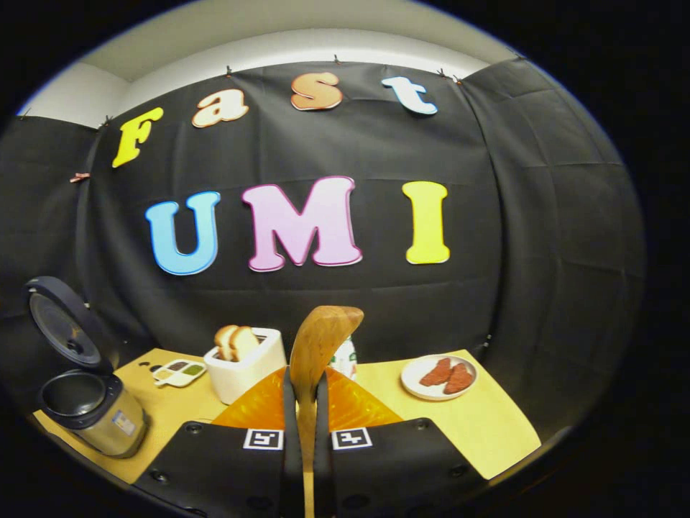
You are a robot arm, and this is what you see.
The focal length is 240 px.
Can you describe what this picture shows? A gripper holds a wooden utensil over a table with a toaster, an open rice cooker and a plate of food, in front of a black curtain with colorful letters on it.
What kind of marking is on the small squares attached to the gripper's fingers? Black and white square-grid marker patterns
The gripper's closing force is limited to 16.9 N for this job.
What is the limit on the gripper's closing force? The closing force is limited to 16.9 N.
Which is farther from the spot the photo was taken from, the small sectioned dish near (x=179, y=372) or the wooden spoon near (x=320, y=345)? The small sectioned dish
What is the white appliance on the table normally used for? Toasting bread
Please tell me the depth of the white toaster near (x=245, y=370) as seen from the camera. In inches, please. 14.8 inches
